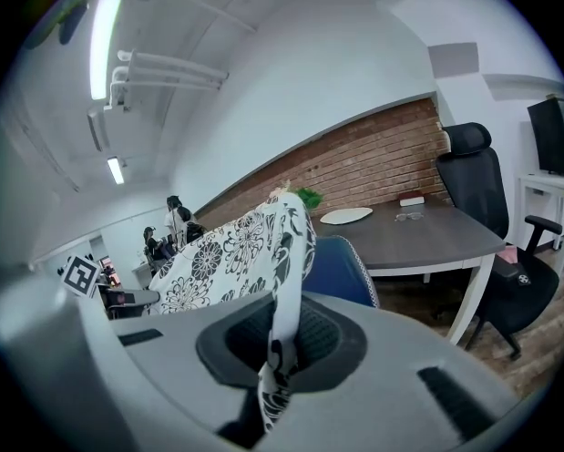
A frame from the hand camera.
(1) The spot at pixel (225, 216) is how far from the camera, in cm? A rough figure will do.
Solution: 215
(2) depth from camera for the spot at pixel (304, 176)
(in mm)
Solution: 1187
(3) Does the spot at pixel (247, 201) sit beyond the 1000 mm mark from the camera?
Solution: Yes.
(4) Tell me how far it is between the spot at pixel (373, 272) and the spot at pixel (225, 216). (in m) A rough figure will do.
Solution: 2.17
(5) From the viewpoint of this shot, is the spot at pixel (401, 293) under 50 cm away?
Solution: No.
